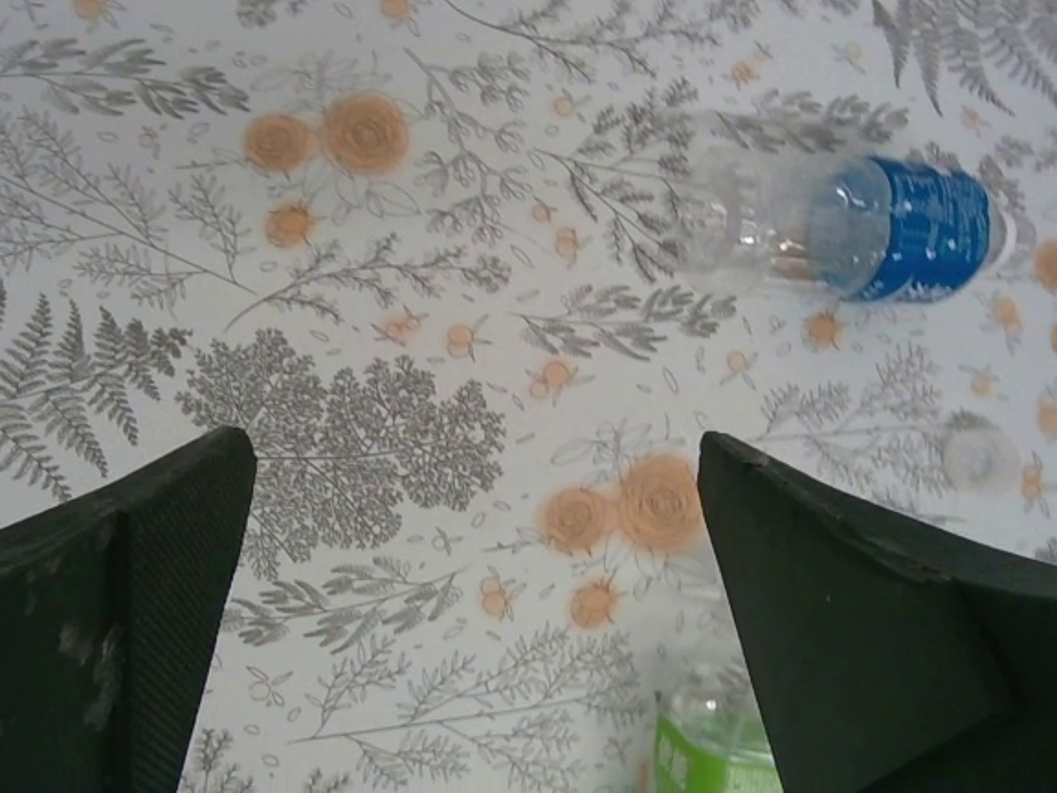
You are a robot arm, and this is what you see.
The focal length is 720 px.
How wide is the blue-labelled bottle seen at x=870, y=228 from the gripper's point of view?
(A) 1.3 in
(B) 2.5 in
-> B
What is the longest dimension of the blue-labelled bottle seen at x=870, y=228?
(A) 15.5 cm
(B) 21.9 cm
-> A
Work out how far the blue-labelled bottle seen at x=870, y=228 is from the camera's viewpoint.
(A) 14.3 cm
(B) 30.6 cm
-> B
